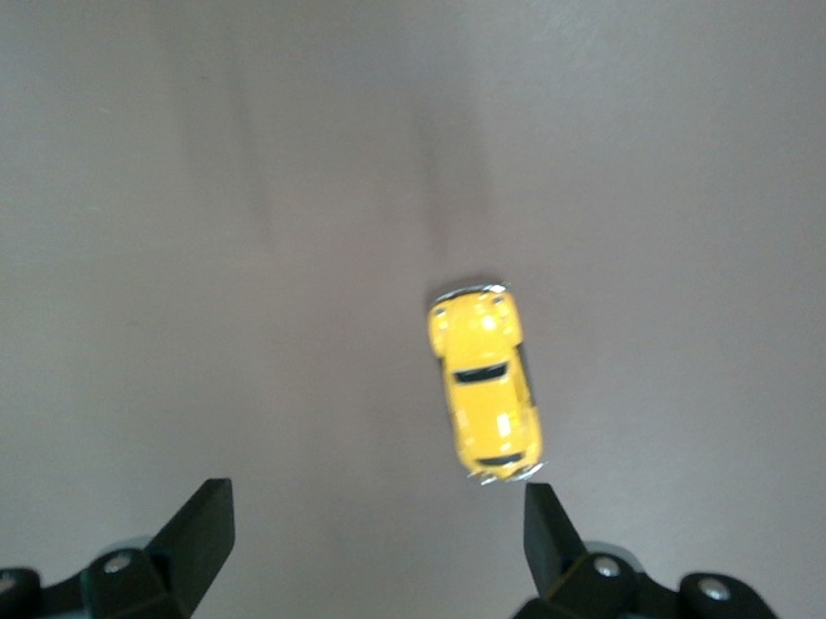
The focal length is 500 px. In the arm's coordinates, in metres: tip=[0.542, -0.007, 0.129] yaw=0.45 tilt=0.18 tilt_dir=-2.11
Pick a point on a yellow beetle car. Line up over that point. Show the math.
Yellow beetle car: at (474, 325)
Where the gripper would land: (427, 369)
Gap right in the image ≈ 0.027 m
Gap up in the image ≈ 0.033 m
Image right, in the arm's axes = (cos(yaw), sin(yaw)) = (cos(0.45), sin(0.45)) = (0.900, 0.435)
Image up, in the arm's axes = (-sin(yaw), cos(yaw)) = (-0.435, 0.900)
Move = gap right × image right + gap up × image up = 0.027 × (0.900, 0.435) + 0.033 × (-0.435, 0.900) = (0.010, 0.041) m
Target = tip + move = (0.542, -0.007) + (0.010, 0.041) = (0.552, 0.034) m
Distance to move = √(0.010² + 0.041²) = 0.042 m
Already lined up (within 0.02 m)? 0.042 ≥ 0.02, so no
